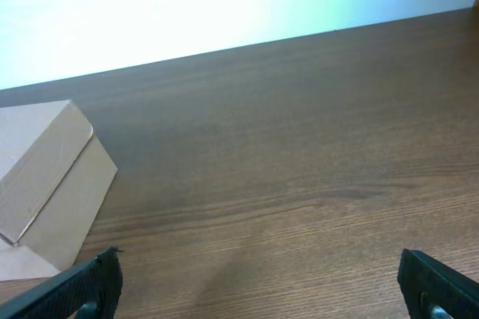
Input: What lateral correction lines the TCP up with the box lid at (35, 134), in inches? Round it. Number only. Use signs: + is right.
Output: -8
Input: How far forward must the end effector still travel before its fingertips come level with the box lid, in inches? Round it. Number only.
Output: 6
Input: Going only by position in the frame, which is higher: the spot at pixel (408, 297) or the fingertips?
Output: the fingertips
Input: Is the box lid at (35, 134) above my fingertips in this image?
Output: yes
